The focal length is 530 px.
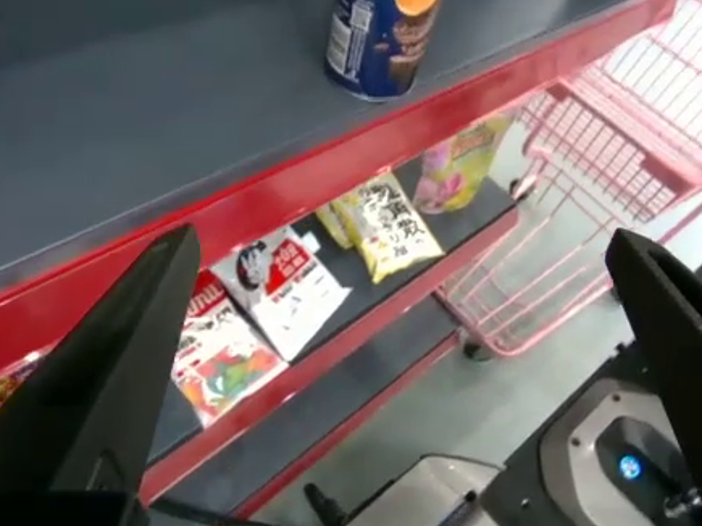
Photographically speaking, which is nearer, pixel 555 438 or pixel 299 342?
pixel 555 438

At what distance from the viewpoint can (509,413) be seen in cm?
132.0

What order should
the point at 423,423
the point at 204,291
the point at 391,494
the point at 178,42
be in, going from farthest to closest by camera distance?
the point at 423,423, the point at 391,494, the point at 204,291, the point at 178,42

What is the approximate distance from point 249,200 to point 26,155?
11.8 cm

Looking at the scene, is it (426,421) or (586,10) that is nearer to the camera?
(586,10)

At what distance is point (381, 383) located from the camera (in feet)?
3.735

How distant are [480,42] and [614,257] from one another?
1.128 ft

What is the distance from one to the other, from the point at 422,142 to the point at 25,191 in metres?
0.251

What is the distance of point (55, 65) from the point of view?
0.328m

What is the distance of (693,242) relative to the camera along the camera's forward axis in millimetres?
1811

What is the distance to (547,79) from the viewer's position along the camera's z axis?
18.38 inches

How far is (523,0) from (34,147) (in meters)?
0.416

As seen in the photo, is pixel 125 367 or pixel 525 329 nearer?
pixel 125 367

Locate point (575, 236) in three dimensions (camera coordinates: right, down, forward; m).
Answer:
(0.696, -0.081, 1.622)

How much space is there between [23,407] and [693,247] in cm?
211.5

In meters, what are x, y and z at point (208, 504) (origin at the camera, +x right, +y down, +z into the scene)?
(-0.256, 0.435, 0.948)

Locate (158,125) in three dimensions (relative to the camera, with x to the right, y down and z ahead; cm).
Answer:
(-11.3, -8.1, 31.3)

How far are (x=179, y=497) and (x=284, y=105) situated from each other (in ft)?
2.730

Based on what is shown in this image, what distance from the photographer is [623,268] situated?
118mm

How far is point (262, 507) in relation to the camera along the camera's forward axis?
1.047m

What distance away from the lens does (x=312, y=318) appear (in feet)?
2.333

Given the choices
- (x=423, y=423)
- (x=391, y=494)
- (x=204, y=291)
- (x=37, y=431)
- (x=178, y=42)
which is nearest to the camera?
(x=37, y=431)

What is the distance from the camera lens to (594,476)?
37.6cm
